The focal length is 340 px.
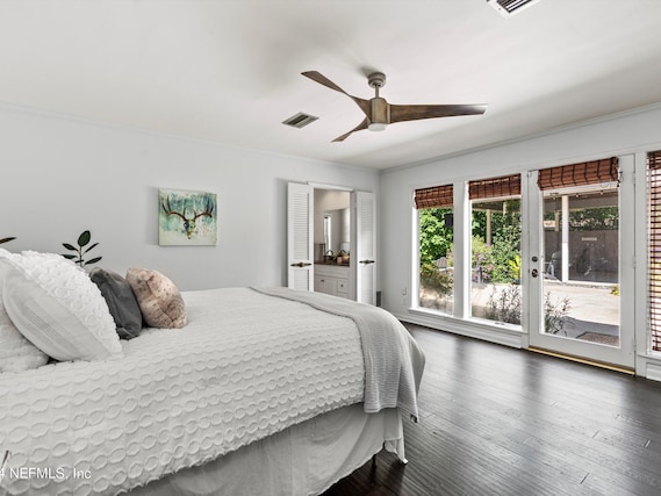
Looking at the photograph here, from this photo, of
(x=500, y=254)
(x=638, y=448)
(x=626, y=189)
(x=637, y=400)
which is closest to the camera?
(x=638, y=448)

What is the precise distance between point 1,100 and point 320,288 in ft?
16.1

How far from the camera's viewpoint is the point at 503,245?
4.38 m

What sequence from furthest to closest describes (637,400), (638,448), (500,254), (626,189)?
1. (500,254)
2. (626,189)
3. (637,400)
4. (638,448)

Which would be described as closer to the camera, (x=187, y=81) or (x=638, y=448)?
(x=638, y=448)

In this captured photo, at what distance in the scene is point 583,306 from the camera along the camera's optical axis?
3714 mm

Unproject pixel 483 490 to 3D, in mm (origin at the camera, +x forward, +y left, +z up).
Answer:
(1700, -771, -1221)

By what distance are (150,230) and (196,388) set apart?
3.14 metres

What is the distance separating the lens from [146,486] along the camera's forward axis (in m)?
1.19

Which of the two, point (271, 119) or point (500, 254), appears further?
point (500, 254)

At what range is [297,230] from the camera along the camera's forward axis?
4.94 metres

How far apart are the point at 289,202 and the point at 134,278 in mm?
3140

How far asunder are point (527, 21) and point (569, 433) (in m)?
2.57

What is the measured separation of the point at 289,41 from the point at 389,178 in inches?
154

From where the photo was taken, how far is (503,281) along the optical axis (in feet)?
14.4

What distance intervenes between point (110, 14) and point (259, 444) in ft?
7.98

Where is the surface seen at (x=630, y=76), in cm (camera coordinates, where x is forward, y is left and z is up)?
(258, -230, 132)

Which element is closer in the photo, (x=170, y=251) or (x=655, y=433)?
(x=655, y=433)

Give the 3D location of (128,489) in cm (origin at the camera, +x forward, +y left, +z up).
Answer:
(112, 66, -79)

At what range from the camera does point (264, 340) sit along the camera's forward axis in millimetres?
1552

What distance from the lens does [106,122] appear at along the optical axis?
11.9 ft

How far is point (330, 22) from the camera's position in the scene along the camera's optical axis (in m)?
1.98

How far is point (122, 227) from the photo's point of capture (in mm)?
3776
